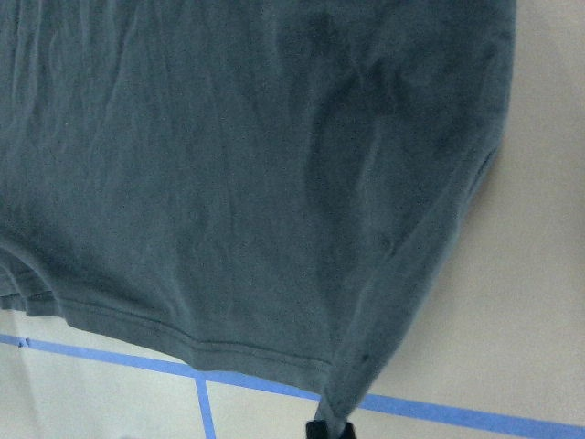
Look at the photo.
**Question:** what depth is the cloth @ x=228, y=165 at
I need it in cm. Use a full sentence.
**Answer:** The camera sees the cloth @ x=228, y=165 at a depth of 25.4 cm.

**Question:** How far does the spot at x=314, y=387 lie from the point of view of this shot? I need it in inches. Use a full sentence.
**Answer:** The camera sees the spot at x=314, y=387 at a depth of 10.0 in.

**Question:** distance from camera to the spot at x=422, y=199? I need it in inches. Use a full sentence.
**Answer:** The estimated depth of the spot at x=422, y=199 from the camera is 7.9 in.

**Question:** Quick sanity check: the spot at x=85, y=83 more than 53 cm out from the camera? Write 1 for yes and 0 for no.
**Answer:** 0

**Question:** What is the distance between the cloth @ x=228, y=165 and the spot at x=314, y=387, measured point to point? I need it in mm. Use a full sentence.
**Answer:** The real-world distance between the cloth @ x=228, y=165 and the spot at x=314, y=387 is approximately 143 mm.

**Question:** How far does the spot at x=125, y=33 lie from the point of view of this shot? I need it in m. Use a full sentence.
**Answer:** The spot at x=125, y=33 has a depth from the camera of 0.276 m.

